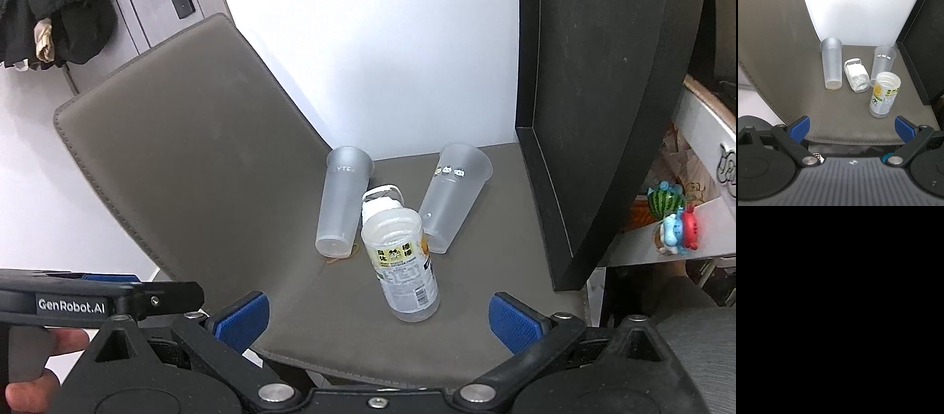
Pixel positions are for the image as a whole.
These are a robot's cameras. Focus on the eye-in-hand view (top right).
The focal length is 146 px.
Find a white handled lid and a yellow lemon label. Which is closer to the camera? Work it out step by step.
White handled lid: at (856, 74), depth ≈ 43.2 cm
Yellow lemon label: at (884, 96), depth ≈ 33.6 cm
Compare the depths: 33.6 < 43.2
Closer to the camera: yellow lemon label
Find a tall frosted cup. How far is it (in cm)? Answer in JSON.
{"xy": [832, 65], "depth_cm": 45.4}
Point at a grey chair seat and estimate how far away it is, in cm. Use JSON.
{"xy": [846, 109], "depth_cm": 41.5}
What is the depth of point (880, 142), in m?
0.36
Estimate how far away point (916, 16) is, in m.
0.53
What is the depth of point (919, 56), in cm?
53.0
